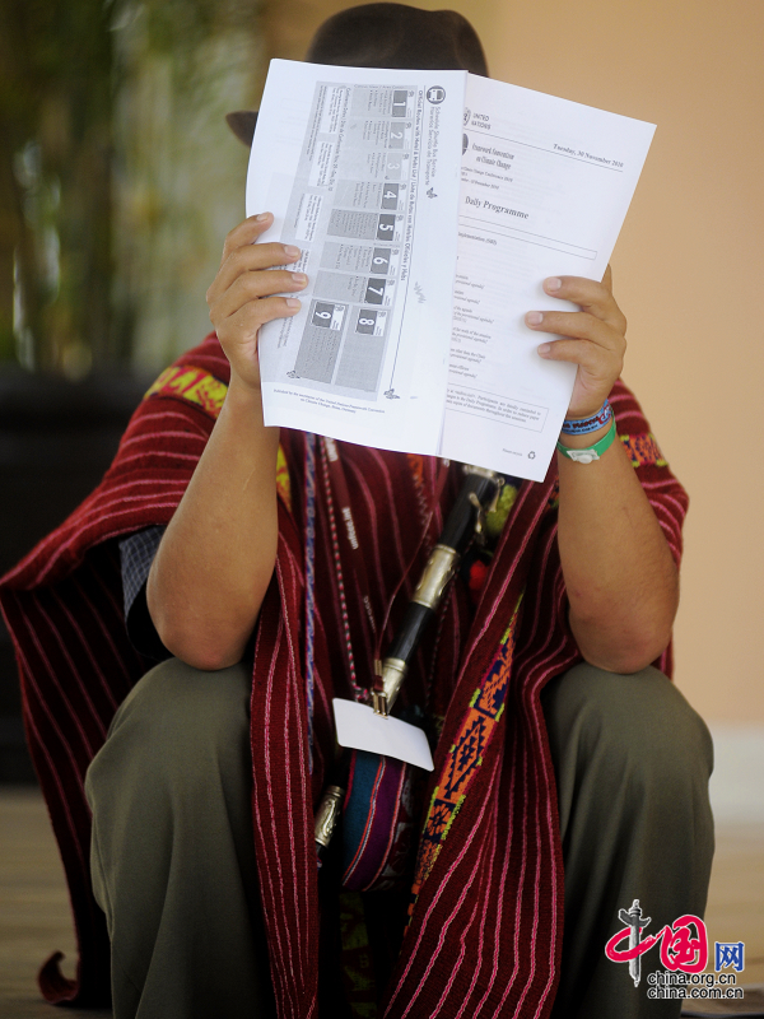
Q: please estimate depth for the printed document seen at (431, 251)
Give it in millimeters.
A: About 1049mm
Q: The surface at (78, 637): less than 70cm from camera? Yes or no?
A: No
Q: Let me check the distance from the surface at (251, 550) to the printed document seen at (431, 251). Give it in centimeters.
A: About 30.3cm
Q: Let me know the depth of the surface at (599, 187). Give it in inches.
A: About 41.4in
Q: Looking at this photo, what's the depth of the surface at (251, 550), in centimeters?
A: About 117.5cm
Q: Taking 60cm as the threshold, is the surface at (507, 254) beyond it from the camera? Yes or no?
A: Yes
